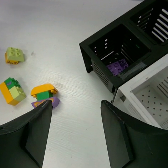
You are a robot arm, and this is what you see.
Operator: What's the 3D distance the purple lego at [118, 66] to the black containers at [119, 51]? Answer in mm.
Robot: 39 mm
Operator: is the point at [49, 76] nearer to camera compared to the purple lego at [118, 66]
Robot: nope
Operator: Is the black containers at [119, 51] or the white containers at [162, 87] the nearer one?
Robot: the white containers
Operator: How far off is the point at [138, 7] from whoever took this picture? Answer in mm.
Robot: 266 mm
